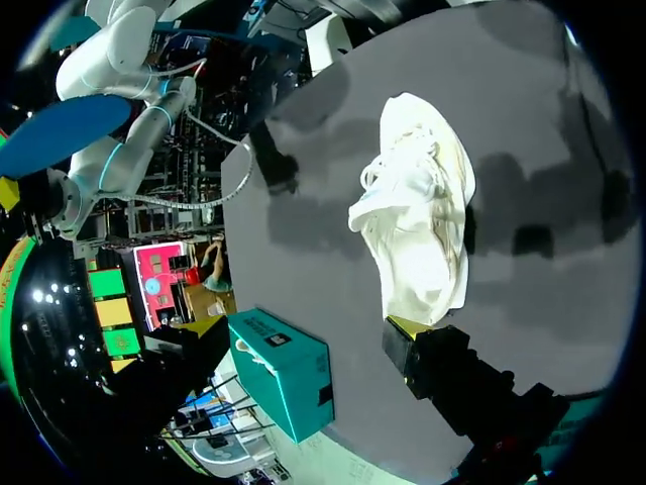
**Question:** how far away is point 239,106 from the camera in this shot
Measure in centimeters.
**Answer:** Approx. 232.4 centimeters

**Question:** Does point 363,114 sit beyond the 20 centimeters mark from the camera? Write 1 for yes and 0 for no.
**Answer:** 1

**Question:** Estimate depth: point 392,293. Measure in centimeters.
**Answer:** Approx. 21.8 centimeters

